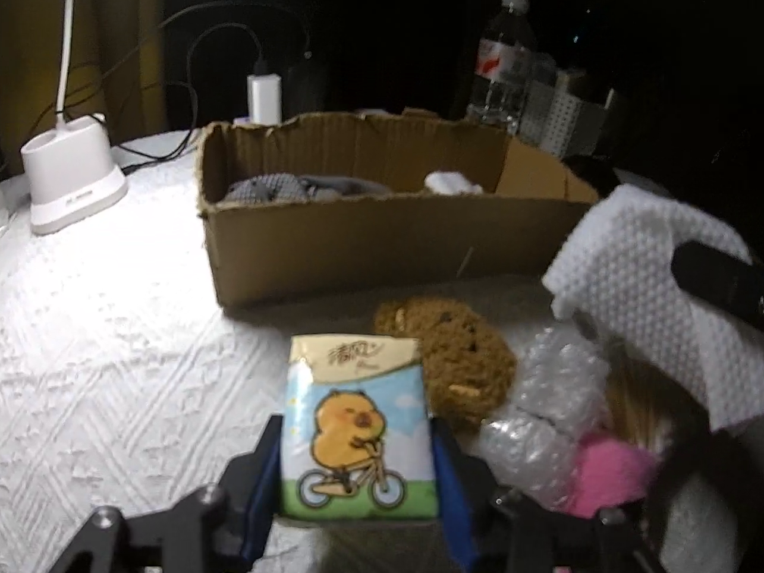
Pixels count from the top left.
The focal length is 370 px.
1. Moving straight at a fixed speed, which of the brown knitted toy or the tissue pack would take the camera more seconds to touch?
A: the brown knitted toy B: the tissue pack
A: the brown knitted toy
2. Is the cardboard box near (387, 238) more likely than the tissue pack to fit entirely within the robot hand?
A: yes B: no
B: no
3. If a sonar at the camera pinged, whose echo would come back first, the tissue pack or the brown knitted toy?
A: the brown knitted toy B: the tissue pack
B: the tissue pack
